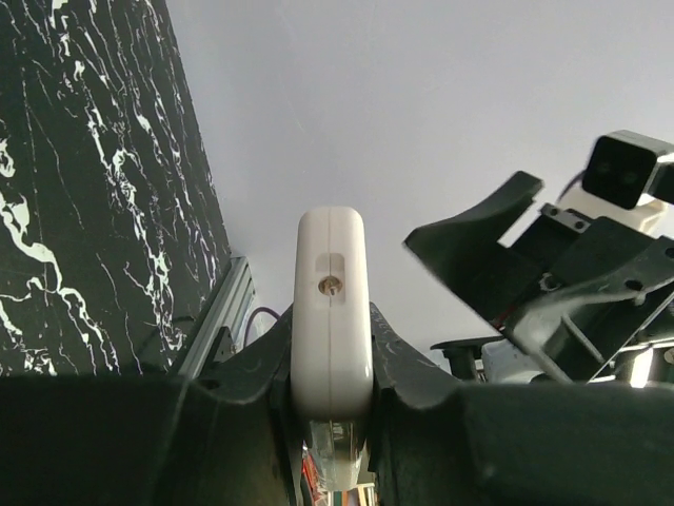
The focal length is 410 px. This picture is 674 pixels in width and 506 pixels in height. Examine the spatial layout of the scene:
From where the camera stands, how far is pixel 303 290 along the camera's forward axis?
8.9 cm

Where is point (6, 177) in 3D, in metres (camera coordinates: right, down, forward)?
(-0.203, -0.048, 0.248)

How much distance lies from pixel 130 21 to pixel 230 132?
0.25m

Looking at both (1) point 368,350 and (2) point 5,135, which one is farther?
(2) point 5,135

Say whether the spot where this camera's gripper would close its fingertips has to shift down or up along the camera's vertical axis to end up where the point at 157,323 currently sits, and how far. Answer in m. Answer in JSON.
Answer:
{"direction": "down", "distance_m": 0.047}

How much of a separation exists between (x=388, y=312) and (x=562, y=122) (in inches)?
18.28

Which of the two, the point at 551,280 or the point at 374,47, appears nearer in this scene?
the point at 551,280

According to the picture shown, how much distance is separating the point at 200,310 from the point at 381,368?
48.3 cm

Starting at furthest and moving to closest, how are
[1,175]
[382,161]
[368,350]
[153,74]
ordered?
[382,161], [153,74], [1,175], [368,350]

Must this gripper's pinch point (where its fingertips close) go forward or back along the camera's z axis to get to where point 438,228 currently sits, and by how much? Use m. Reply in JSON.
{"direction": "forward", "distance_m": 0.104}

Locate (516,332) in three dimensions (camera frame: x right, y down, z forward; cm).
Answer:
(8.4, 3.6, 19.3)

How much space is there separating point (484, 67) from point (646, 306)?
53.8 centimetres

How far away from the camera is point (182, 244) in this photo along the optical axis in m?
0.50

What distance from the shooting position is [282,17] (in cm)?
61.3

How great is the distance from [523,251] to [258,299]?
0.61 meters

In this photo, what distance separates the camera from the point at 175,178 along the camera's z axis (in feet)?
1.64

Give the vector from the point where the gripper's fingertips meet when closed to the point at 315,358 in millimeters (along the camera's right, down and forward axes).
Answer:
(-3, 0, -70)

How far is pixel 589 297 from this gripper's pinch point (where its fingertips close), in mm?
141

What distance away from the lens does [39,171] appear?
27.6cm

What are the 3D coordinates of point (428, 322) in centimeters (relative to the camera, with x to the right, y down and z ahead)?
(18.6, 13.5, 85.4)

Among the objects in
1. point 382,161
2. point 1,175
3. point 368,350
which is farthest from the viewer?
point 382,161

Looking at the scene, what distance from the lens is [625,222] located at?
10.64 inches

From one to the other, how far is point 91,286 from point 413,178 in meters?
0.54

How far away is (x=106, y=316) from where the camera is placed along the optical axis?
0.33 metres

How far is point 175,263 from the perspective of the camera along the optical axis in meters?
0.47

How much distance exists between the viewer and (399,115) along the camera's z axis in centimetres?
67.6

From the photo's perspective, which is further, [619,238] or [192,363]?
[192,363]
